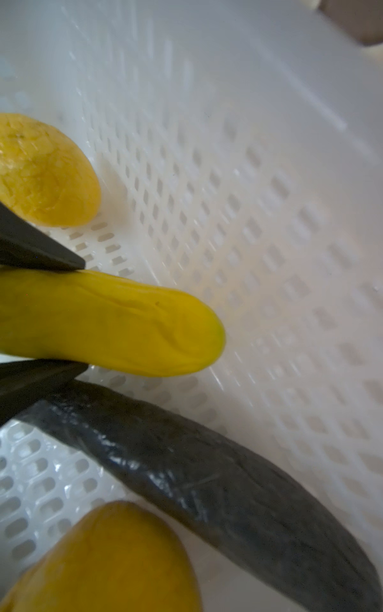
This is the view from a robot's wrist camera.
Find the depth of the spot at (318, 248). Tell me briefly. Roughly 49 mm.
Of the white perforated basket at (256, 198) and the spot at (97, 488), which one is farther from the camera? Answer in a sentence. The spot at (97, 488) is the more distant one.
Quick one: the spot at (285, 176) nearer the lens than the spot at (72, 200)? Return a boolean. True
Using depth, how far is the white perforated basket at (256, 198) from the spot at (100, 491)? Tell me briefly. ~137 mm
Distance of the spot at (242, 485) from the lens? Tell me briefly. Maybe 77 mm.
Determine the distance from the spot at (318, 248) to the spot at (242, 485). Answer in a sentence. They're about 82 mm apart.
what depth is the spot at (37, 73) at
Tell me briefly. Close to 124 mm.
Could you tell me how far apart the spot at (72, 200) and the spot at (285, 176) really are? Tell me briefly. Just about 108 mm.
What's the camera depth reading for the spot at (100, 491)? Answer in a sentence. The spot at (100, 491) sits about 103 mm away.
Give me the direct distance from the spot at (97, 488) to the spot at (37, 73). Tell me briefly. About 228 mm, straight-line.
